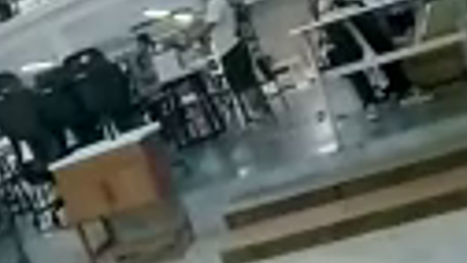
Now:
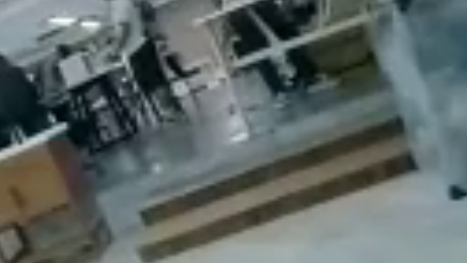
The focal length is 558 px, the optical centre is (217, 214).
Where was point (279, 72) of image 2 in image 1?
[372, 82]
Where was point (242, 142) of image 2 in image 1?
[330, 153]
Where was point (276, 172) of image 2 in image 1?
[362, 187]
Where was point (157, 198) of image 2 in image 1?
[242, 202]
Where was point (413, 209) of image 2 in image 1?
out of view
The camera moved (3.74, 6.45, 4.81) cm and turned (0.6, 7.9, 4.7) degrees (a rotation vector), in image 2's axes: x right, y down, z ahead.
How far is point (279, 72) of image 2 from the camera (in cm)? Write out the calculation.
Same point in image 1: (372, 82)
Lens distortion: too large to triangulate
Depth by eye ≈ 382.1 cm
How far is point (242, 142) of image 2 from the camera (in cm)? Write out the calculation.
Same point in image 1: (330, 153)
Lens distortion: small
With the camera's turn undone = (330, 153) rotated by (-0.6, -7.9, -4.7) degrees = (247, 154)
Shift in y = 154 - 142 = 12 px
Pixels from centre = 154 - 214 = -60 px
Depth = (focal length × move down - pixels from centre × move ahead) / shift = (558 × 6.45 - (-60) × 4.81) / 12 = (3599.1 - (-288.6)) / 12 = 3887.7 / 12 = 324.0 cm
